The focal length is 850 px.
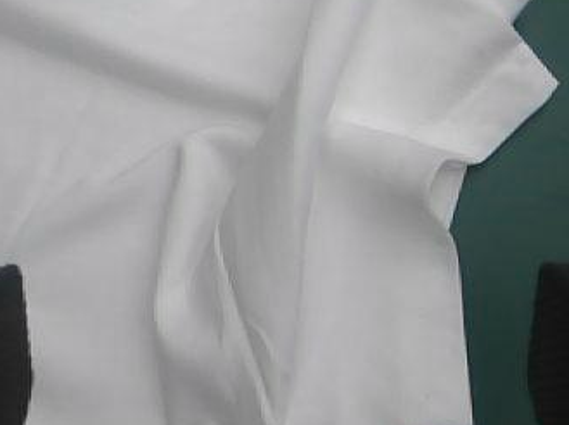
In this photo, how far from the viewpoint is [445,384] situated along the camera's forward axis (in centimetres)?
31.7

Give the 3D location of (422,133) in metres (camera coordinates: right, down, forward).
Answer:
(0.052, -0.030, 0.323)

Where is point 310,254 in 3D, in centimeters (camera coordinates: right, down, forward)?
(1.0, 1.6, 32.7)

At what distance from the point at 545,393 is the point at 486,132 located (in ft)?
0.694

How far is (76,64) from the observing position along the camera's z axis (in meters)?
0.347

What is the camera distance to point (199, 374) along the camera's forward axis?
332 millimetres

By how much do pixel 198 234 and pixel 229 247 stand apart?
0.013 meters

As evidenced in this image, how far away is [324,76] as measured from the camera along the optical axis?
0.332m

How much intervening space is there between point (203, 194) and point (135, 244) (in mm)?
33

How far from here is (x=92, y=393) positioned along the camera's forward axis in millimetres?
338

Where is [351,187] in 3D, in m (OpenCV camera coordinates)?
(0.026, -0.010, 0.326)

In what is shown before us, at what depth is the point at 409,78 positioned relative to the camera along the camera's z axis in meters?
0.321

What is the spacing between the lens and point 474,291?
32.0 cm

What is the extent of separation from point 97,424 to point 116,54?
0.144m

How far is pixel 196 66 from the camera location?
1.111ft

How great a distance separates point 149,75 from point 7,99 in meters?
0.062

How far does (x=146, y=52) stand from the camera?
342 millimetres

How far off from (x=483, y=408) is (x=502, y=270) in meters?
0.049
